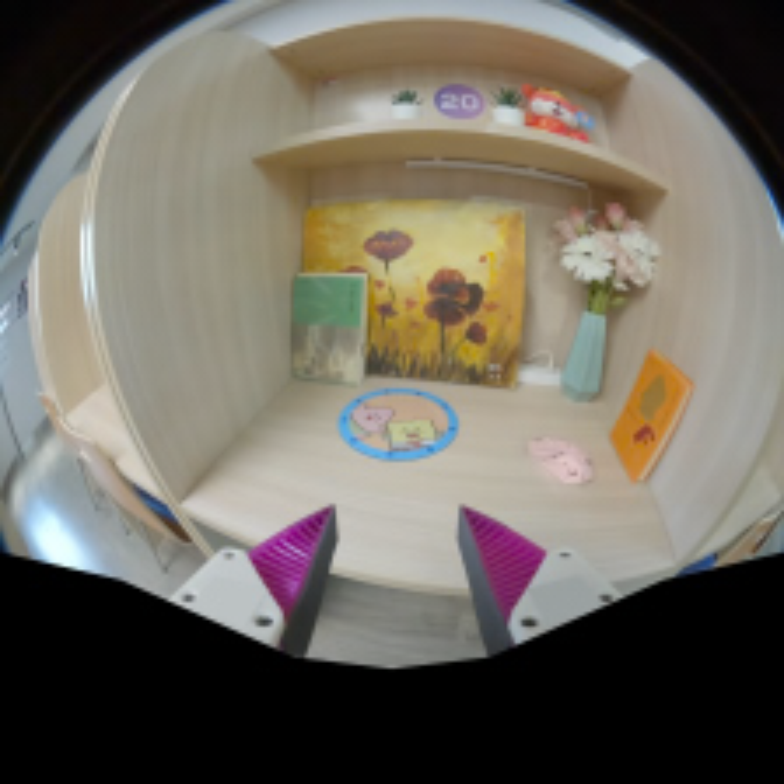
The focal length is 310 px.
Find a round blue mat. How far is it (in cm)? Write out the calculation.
Location: (362, 404)
Endpoints: (341, 425), (456, 425)
Span in pixels = 456 − 341 = 115 px
True span ≈ 20.8 cm
Depth = focal length × true span ÷ span in pixels = 310 × 20.8 ÷ 115 = 56.1 cm
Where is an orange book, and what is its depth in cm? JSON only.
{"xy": [652, 414], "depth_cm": 34.9}
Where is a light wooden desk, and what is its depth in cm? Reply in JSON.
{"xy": [281, 474], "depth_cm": 43.7}
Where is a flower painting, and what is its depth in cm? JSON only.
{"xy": [421, 288], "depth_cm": 61.8}
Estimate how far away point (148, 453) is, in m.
0.31
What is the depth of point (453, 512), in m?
0.37
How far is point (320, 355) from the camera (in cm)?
66.9
